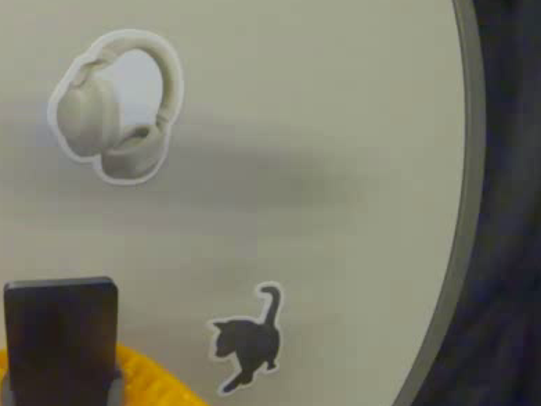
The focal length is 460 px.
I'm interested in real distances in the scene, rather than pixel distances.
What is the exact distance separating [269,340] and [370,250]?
2.75 inches

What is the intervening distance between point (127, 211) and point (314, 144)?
0.08 meters

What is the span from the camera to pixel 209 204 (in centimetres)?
16.7

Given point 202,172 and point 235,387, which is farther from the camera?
point 235,387

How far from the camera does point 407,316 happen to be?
25.3 centimetres

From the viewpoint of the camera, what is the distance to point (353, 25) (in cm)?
17.5

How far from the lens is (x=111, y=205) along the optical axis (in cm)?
15.2

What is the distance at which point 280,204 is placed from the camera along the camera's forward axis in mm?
186

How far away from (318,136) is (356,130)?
0.02 m

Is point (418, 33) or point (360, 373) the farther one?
point (360, 373)

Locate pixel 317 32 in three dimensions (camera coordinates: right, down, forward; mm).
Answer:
(24, -74, 167)

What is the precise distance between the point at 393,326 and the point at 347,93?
152mm

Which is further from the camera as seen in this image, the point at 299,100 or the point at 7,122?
the point at 299,100

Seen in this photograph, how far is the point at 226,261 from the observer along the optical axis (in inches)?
7.34

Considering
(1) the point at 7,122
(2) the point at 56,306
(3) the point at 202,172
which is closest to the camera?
(2) the point at 56,306

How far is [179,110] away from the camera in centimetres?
15.1

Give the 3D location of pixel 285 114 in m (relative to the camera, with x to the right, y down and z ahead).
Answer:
(0.007, -0.038, 0.170)

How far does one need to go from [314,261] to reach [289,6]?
0.13m

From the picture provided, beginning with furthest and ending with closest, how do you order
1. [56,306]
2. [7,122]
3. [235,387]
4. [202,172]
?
[235,387]
[202,172]
[7,122]
[56,306]

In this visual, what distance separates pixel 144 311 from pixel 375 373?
0.538 feet

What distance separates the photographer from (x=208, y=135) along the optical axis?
15.8 cm

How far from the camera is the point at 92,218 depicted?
0.494ft

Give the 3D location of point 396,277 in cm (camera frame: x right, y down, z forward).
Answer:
(7.3, 4.5, 23.9)
